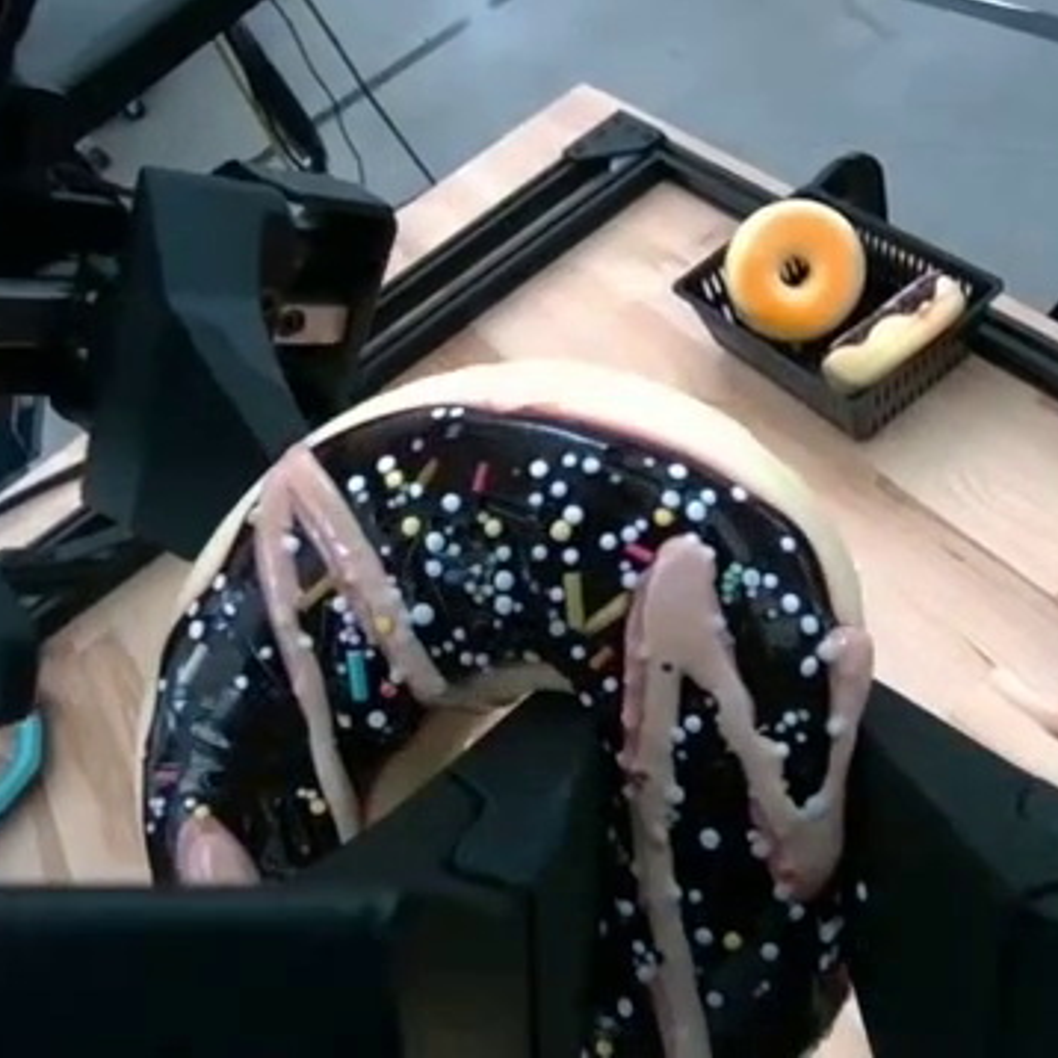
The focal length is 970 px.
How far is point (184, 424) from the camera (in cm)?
14.4
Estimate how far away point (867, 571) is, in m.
0.498
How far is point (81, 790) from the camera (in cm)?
56.5
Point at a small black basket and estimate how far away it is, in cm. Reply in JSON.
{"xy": [902, 258], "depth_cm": 55.2}
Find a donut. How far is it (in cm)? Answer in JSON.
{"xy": [530, 530], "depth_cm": 8.5}
